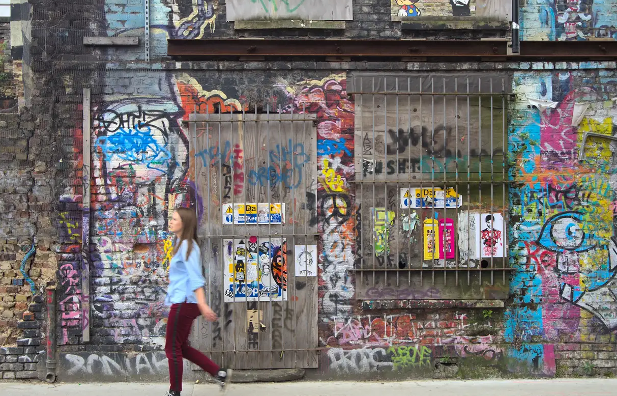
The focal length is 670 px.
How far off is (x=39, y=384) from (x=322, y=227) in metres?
3.37

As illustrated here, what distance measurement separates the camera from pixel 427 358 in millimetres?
7238

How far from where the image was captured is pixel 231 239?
709 centimetres

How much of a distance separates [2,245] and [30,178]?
0.77 m

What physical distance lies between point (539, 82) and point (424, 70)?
4.21 ft

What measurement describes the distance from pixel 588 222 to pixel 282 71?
3.75 meters

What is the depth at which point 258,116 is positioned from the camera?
7.15 meters

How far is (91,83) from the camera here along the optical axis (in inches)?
280

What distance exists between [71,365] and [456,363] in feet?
13.5

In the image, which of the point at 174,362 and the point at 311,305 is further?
the point at 311,305

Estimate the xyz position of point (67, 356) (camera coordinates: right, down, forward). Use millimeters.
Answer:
(-2538, 1671, 6969)

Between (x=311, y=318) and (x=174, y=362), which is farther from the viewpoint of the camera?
(x=311, y=318)

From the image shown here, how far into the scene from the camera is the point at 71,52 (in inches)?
281

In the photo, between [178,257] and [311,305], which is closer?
[178,257]

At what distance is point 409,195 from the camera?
725cm

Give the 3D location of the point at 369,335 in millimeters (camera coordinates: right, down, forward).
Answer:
(660, 1485, 7212)

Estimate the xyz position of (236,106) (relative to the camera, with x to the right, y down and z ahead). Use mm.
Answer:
(-778, -982, 7184)

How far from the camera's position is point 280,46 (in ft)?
23.7

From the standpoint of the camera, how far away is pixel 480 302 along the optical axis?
723 cm

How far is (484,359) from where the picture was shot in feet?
23.9

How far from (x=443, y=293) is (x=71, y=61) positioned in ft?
15.5
